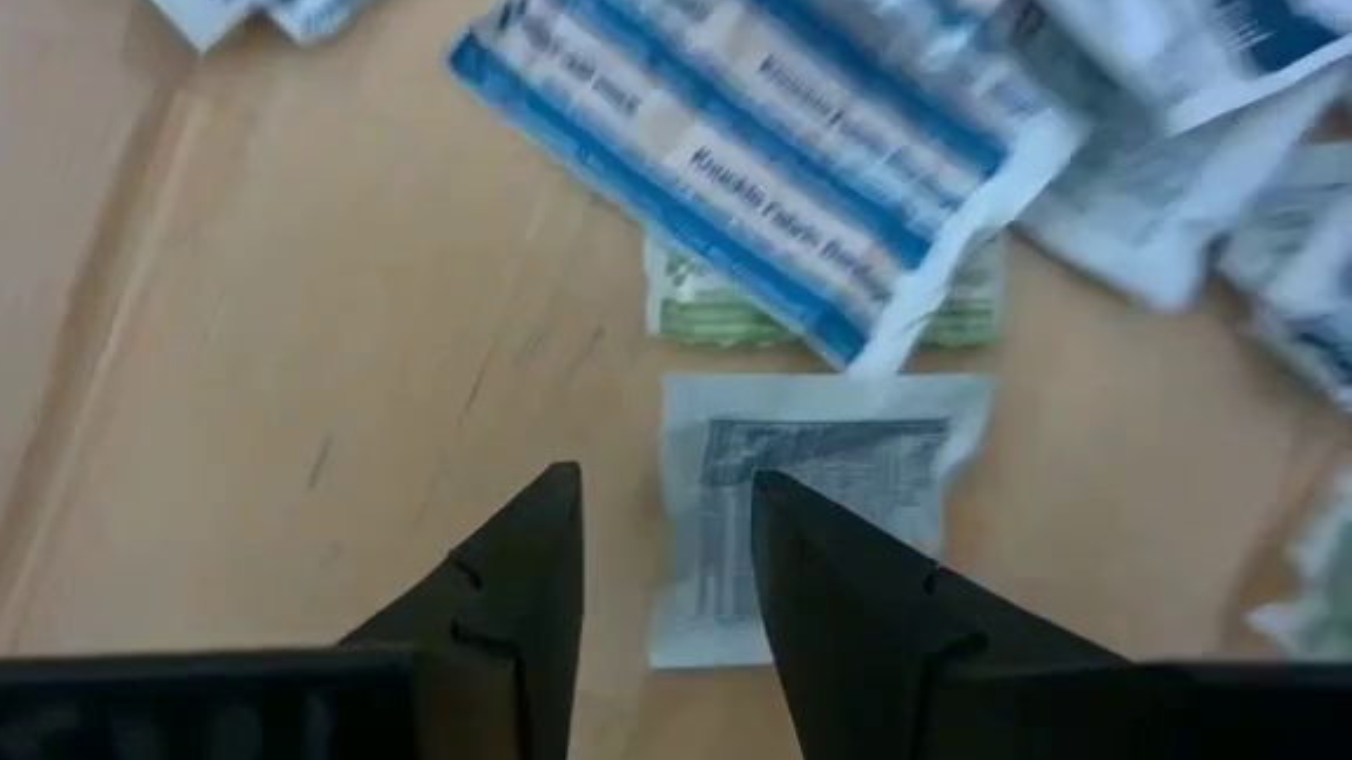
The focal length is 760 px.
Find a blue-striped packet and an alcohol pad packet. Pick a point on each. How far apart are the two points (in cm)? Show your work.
Blue-striped packet: at (656, 55), depth ~ 11.3 cm
Alcohol pad packet: at (874, 439), depth ~ 11.7 cm
Gap across the image ~ 6.7 cm
Depth gap = 11.7 - 11.3 = 0.4 cm
Total distance = sqrt(gap across the image**2 + depth gap**2) = sqrt(6.7**2 + 0.4**2) = 6.7 cm
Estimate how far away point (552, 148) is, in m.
0.12
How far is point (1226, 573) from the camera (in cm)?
12.5
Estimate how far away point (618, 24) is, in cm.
11.3
